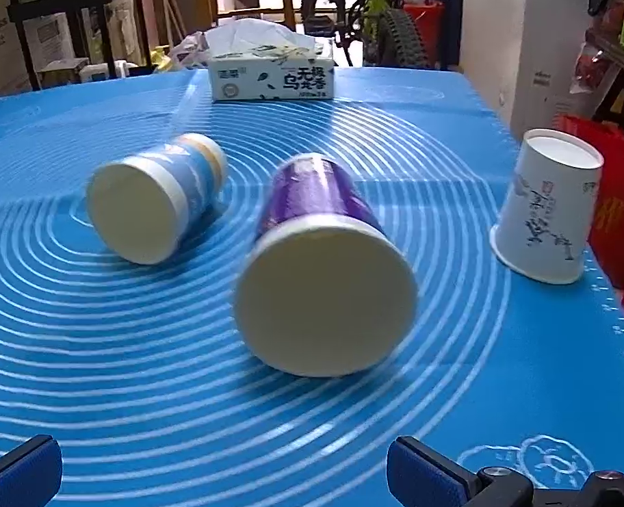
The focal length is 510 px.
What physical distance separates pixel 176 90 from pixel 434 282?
1.375 feet

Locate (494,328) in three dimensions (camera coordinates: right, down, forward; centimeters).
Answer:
(10.1, 3.8, 26.8)

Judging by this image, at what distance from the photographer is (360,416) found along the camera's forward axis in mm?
223

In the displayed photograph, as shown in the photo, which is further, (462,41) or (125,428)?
(462,41)

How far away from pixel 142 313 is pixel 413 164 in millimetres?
253

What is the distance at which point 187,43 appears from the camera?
1731 mm

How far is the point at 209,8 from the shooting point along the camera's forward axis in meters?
1.848

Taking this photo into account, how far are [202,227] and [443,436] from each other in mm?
210

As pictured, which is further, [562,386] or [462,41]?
[462,41]

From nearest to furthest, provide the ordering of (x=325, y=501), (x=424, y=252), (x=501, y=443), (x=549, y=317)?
(x=325, y=501)
(x=501, y=443)
(x=549, y=317)
(x=424, y=252)

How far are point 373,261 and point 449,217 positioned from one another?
166 millimetres

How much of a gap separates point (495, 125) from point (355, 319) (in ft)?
1.192

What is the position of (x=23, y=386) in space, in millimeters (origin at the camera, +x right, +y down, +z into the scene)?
(-150, 67, 231)

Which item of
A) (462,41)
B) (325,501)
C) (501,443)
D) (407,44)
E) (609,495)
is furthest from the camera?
(462,41)

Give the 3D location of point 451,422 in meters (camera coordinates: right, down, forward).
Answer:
(0.066, 0.075, 0.220)

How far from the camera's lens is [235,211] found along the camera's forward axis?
35.7 centimetres

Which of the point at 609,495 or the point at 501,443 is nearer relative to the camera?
the point at 609,495

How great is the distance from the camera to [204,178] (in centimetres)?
32.2

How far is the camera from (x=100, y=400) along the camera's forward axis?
227mm

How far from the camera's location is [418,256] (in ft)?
1.043

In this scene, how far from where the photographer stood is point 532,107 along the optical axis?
1.345 metres

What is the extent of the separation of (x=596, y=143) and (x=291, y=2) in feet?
4.216

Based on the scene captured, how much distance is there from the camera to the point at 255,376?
9.50 inches
